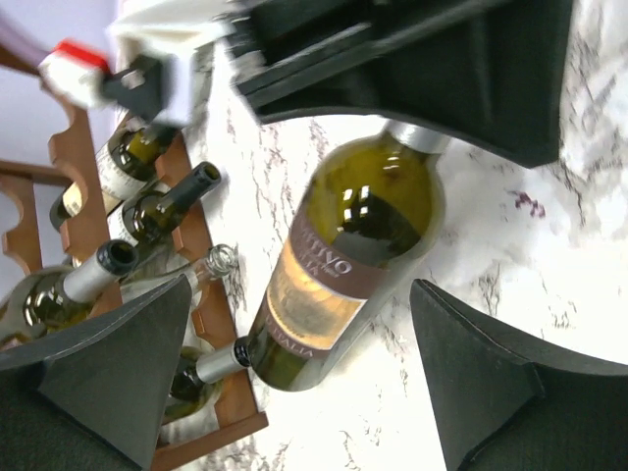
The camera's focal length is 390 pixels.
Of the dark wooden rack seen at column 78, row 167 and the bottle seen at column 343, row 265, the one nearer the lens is the bottle.
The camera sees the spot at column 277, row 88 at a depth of 5 in.
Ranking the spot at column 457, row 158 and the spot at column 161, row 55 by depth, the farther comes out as the spot at column 457, row 158.
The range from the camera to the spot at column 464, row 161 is 11 in.
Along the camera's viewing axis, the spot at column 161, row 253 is 19 in out.
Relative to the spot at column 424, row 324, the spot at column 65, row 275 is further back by 8 in.
